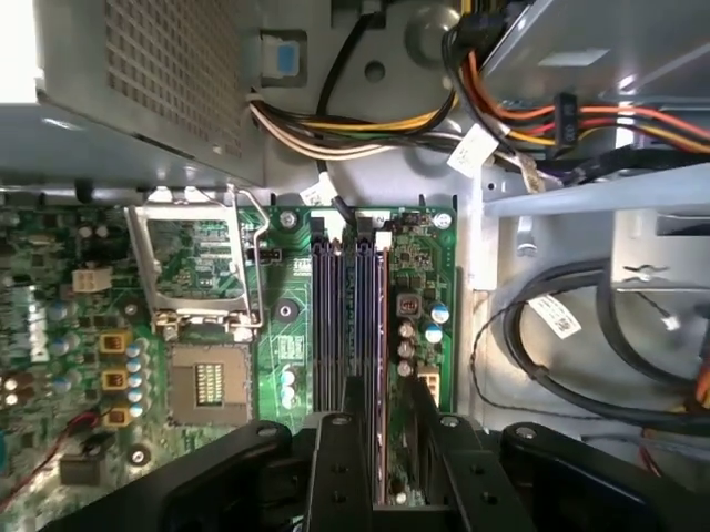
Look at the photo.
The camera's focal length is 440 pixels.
Not the pixel distance, the real one: how far is the motherboard at pixel [163, 326] from the square processor socket at pixel [211, 376], in cm?

It's about 3.3 cm.

Judging by the image, how wide do you think the square processor socket at pixel [211, 376] is, in cm?

Approximately 3.8 cm.

distance from camera to the square processor socket at pixel [211, 376], in cm?

Maybe 21.2 cm.

